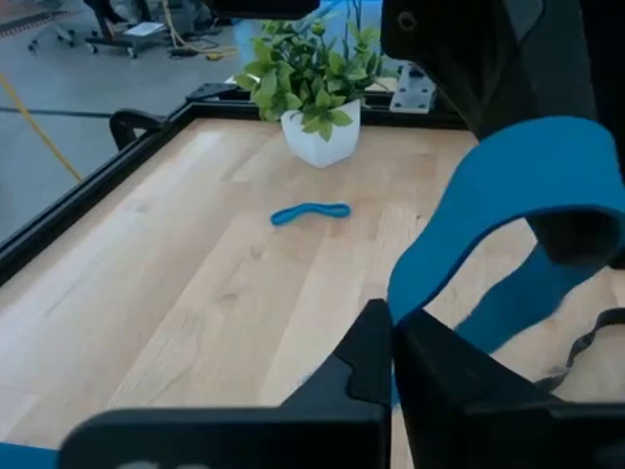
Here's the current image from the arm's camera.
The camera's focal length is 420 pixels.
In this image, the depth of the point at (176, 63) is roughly 373.3 cm.
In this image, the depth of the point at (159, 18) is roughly 441.1 cm.
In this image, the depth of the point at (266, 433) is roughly 3.5 cm.
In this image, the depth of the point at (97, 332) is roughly 31.8 cm.
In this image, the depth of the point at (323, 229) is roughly 38.3 cm.
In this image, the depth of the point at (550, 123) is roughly 6.2 cm.
